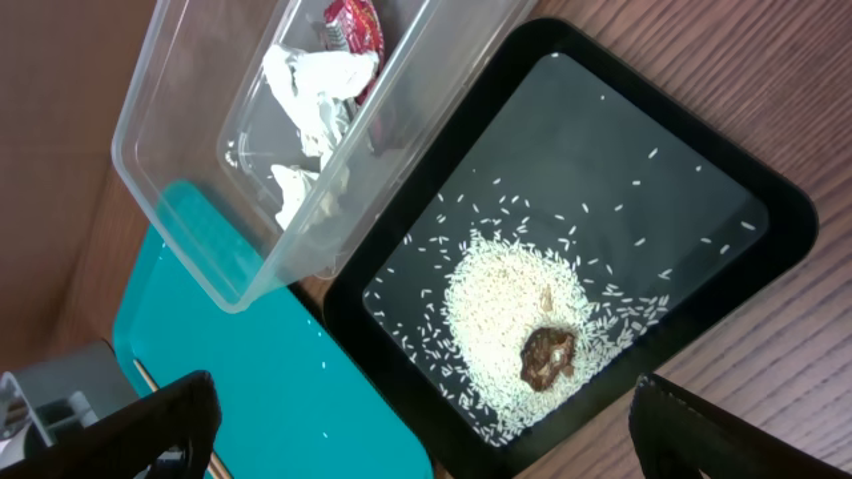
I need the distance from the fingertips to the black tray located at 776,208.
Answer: About 23.9 centimeters
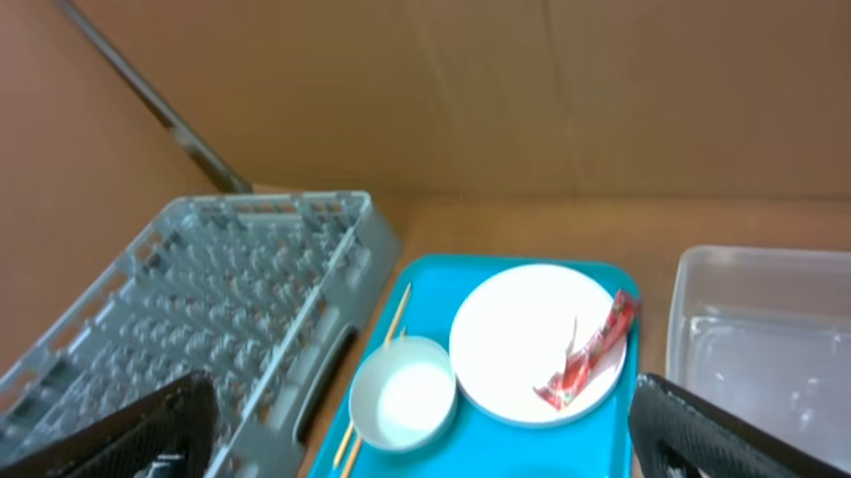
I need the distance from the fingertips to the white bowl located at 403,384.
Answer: About 42.8 centimeters
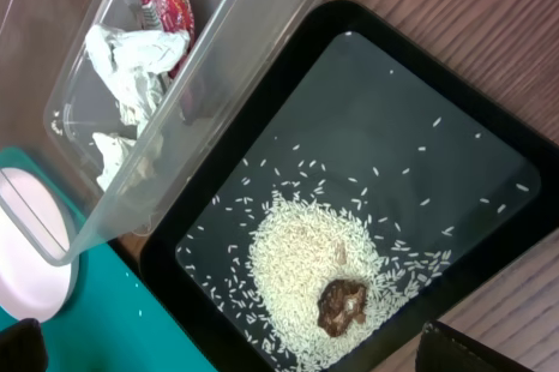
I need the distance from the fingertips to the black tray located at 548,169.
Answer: About 23.9 centimeters
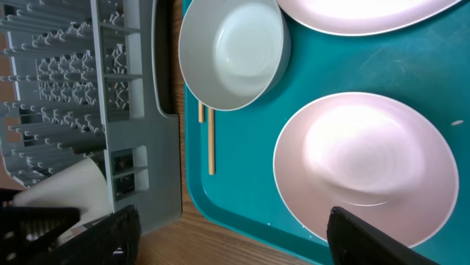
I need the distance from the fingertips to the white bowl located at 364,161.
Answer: About 15.8 centimeters
